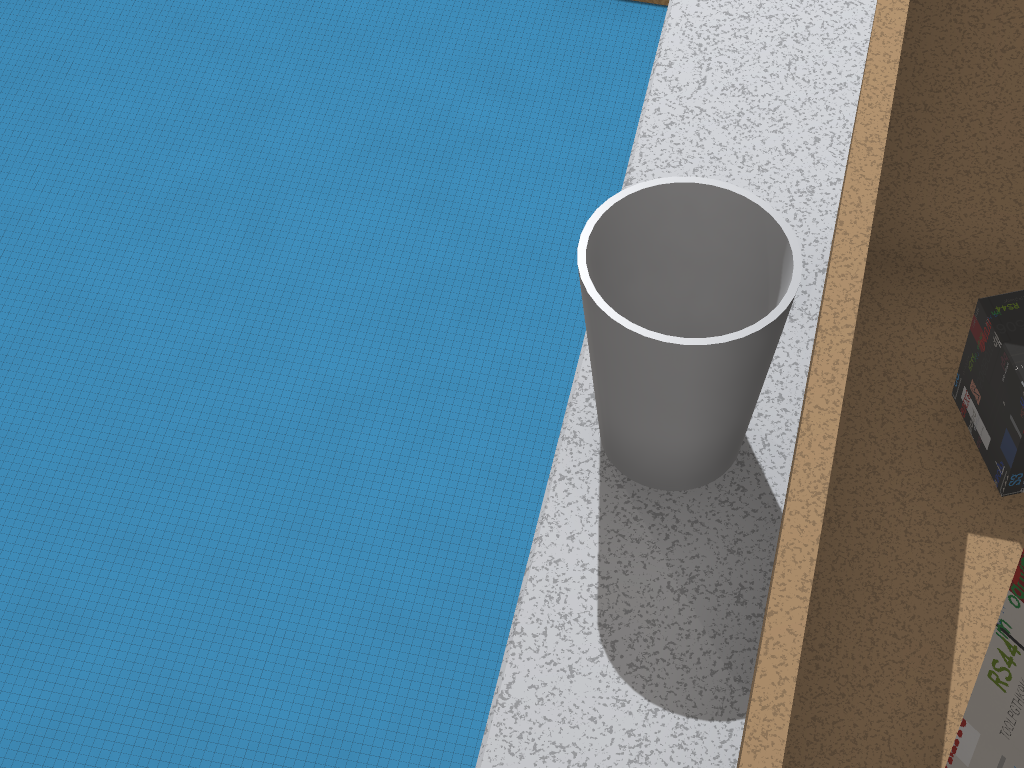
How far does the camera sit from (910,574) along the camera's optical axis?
0.751 metres

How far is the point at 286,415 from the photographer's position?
1.949 metres

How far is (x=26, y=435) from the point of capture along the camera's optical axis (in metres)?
1.933

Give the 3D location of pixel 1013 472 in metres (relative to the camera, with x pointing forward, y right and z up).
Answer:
(0.760, 0.184, -0.033)

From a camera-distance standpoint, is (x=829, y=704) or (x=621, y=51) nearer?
(x=829, y=704)

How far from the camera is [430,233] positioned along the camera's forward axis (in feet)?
6.862

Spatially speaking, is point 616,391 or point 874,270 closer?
point 616,391

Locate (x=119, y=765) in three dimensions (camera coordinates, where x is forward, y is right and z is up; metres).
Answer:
(1.723, -0.327, -0.318)

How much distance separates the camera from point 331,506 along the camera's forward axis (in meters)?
1.885

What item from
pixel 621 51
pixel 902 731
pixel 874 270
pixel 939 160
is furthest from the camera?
pixel 621 51

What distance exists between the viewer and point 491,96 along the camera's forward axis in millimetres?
2213

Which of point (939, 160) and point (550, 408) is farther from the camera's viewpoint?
point (550, 408)

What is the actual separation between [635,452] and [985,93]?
18.4 cm

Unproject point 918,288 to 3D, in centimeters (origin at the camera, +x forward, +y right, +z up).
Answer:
(83.5, 16.4, 3.9)

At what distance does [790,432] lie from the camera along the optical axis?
79.4cm

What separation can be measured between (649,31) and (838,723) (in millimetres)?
1643

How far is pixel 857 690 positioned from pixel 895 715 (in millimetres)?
16

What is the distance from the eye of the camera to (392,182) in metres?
2.135

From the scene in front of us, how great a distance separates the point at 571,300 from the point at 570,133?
0.231 meters

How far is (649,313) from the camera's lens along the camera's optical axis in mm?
779

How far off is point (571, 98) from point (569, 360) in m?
0.359

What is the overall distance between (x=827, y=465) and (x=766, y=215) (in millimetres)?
174

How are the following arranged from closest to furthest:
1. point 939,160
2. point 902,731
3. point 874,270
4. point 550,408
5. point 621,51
point 902,731
point 939,160
point 874,270
point 550,408
point 621,51
